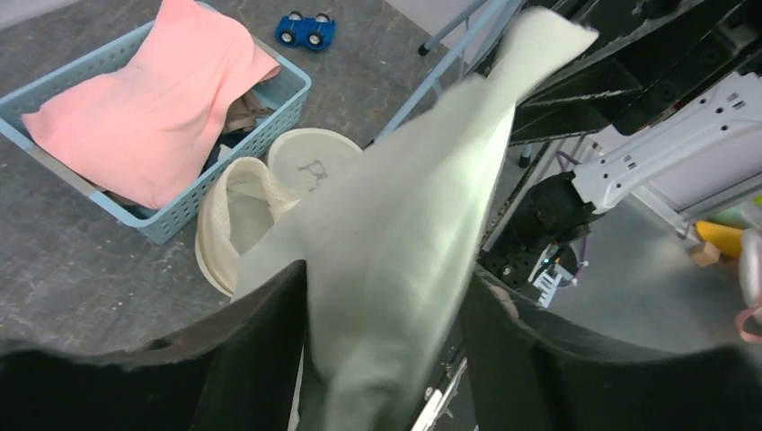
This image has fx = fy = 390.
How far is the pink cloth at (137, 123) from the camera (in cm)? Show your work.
Actual size ≈ 25.8 cm
Edge pixels: (79, 173), (247, 32)
Size in pixels = sqrt((247 - 79)^2 + (173 - 32)^2) = 219 px
Depth = focal length * actual size / size in pixels = 390 * 25.8 / 219 = 45.9 cm
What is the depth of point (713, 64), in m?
0.120
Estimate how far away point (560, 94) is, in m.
0.134
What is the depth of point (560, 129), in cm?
15.5
